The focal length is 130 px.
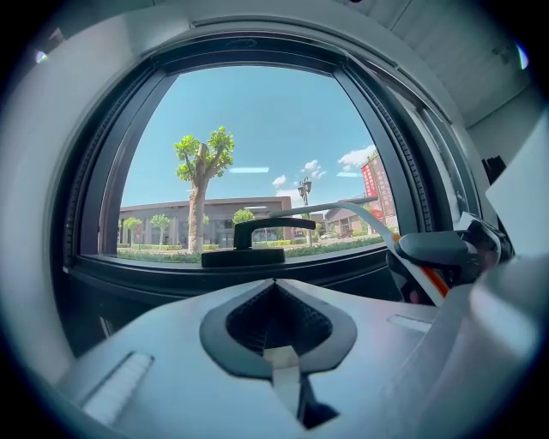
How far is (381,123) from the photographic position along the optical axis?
0.834 ft

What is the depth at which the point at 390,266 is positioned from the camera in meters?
0.100

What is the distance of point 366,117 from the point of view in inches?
11.44

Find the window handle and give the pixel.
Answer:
(243, 235)

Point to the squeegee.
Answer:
(369,213)
